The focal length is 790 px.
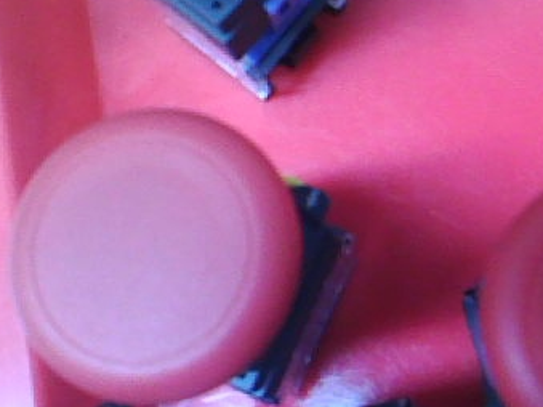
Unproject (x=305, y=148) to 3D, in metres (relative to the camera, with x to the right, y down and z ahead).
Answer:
(0.008, -0.013, 0.181)

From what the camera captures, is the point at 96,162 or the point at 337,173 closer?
the point at 96,162

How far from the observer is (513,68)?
6.93 inches

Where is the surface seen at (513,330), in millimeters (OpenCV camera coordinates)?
(27, 14, 88)

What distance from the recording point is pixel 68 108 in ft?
0.591

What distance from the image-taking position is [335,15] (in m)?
0.185

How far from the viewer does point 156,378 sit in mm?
96

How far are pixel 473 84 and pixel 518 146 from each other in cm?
1.8

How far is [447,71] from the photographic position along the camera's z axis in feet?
0.587

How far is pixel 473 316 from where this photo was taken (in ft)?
0.439

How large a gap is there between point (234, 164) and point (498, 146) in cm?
9.2

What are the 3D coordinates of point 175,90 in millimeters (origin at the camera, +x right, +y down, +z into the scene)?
(-23, -27, 190)

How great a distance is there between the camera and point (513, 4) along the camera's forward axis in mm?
179

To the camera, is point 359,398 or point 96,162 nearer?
point 96,162

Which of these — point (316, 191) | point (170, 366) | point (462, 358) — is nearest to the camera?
point (170, 366)

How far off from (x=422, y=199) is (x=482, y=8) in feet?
0.152

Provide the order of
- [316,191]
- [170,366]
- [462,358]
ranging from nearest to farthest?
[170,366], [316,191], [462,358]

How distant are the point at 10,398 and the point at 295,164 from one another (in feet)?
0.254

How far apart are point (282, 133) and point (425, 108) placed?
0.108 feet

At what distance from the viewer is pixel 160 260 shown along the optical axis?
0.319ft

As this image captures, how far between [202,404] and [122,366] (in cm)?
7.8

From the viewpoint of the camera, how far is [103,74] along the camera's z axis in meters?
0.193

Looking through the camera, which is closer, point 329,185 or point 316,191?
point 316,191
